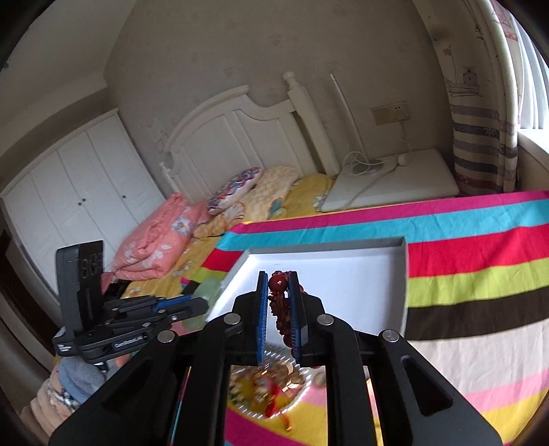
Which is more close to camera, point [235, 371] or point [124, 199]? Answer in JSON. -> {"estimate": "point [235, 371]"}
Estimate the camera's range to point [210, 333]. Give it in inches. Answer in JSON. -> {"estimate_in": 2.6}
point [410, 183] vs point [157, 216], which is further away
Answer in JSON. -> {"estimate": "point [157, 216]"}
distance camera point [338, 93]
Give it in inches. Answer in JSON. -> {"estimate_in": 30.1}
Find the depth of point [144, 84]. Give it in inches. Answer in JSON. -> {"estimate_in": 50.5}
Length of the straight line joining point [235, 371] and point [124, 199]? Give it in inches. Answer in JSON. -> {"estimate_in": 89.9}
